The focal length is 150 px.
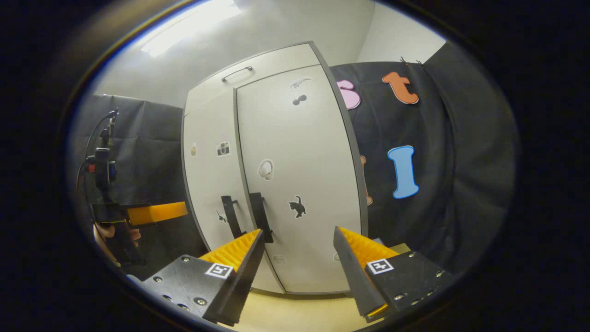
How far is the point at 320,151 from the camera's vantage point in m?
0.316

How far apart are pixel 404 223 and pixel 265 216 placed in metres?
0.771

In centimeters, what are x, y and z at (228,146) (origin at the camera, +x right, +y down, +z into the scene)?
(-17.4, -6.8, 34.9)

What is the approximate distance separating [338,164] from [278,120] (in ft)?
0.607

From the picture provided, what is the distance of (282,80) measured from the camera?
330 mm

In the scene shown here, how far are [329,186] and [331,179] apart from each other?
19mm

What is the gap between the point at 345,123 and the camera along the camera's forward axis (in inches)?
11.64

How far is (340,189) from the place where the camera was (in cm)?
30.7

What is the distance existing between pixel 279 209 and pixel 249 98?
34.8 centimetres

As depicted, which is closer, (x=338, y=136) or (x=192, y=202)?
(x=338, y=136)

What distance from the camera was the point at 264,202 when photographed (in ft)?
1.195

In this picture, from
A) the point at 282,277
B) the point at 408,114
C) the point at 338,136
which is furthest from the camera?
the point at 408,114

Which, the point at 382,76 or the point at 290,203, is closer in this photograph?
the point at 290,203

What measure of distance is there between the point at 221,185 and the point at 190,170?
14.8 centimetres

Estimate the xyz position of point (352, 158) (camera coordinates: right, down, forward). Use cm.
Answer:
(11.9, -2.7, 29.5)

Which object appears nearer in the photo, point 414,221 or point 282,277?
point 282,277

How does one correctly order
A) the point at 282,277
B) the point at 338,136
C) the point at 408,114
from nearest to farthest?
the point at 338,136, the point at 282,277, the point at 408,114

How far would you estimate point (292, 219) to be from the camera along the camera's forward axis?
1.139 ft

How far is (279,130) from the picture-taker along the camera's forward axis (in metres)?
0.339

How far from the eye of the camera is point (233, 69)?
0.367 m

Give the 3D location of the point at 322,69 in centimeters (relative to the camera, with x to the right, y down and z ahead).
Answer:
(7.0, -30.1, 30.5)

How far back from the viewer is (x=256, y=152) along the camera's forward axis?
1.176 ft

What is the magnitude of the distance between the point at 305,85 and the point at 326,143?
17.8cm
